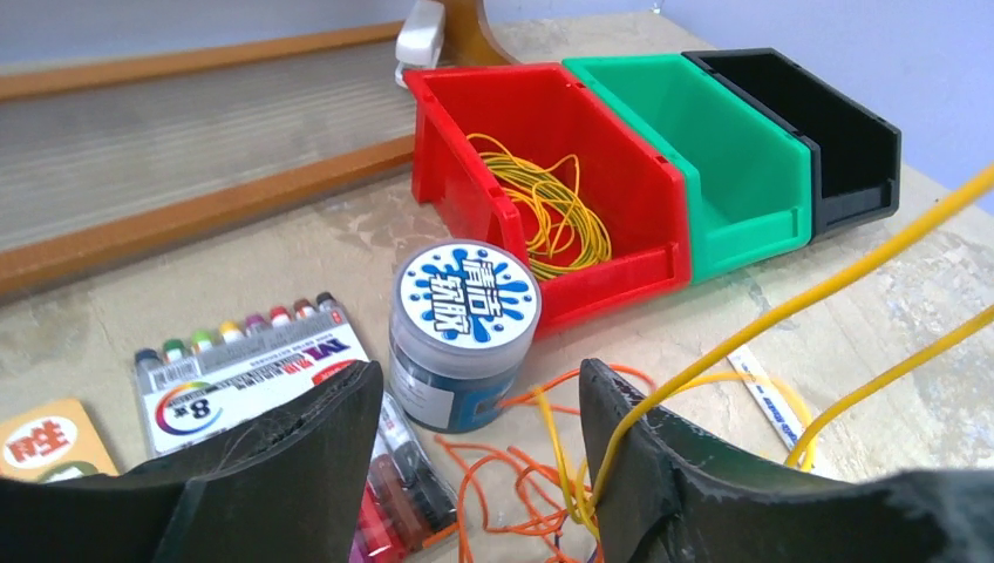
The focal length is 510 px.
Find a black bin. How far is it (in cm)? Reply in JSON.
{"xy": [850, 140], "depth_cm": 41.5}
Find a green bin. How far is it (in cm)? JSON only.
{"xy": [740, 158], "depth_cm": 38.0}
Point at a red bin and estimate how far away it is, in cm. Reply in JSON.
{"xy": [523, 104], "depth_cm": 36.2}
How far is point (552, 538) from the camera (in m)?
0.221
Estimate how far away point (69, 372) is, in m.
0.230
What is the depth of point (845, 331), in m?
0.346
